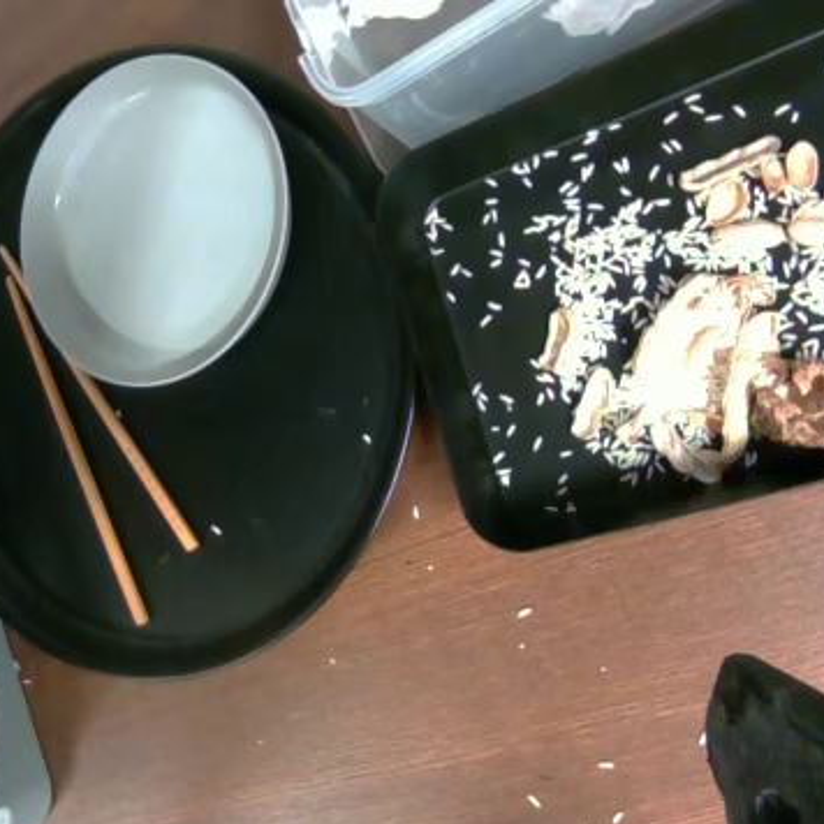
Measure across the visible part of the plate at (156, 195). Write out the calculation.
True size ~ 18.7 cm
Opposite edges: (155, 56), (155, 383)
Size in pixels = 383 - 56 = 327 px
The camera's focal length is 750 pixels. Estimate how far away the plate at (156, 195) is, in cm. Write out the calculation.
Distance from the camera = focal length * true size / size in pixels = 750 * 18.7 / 327 = 42.9 cm
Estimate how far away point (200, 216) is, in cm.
43.3
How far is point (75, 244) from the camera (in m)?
0.47
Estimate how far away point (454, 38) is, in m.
0.29
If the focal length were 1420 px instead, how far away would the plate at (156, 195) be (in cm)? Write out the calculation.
Distance from the camera = focal length * true size / size in pixels = 1420 * 18.7 / 327 = 81.2 cm
